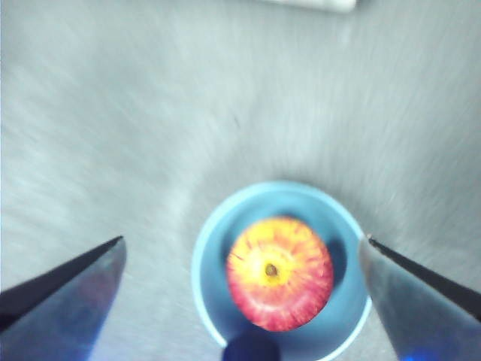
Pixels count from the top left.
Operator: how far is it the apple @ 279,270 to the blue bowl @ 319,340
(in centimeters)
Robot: Somewhere around 5.6 cm.
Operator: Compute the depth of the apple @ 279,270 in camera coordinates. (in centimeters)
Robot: It's 22.0 cm away.
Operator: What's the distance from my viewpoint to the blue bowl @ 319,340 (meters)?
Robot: Approximately 0.228 m.
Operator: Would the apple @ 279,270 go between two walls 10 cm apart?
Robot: Yes
